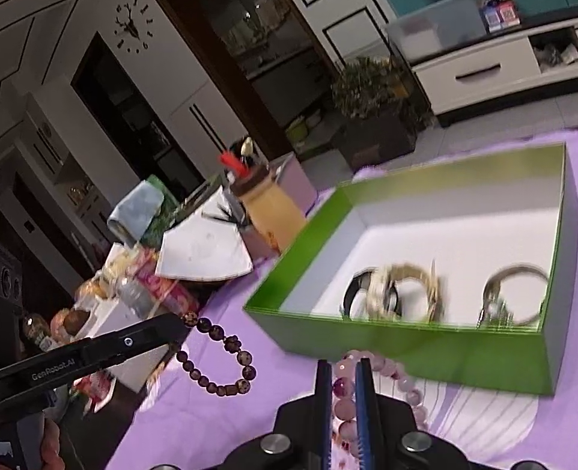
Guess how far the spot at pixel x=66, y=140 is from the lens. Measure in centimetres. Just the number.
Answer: 333.7
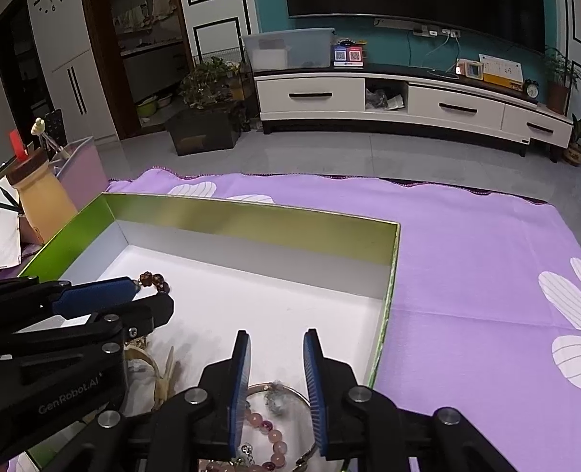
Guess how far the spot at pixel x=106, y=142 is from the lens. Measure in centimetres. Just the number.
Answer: 230.5
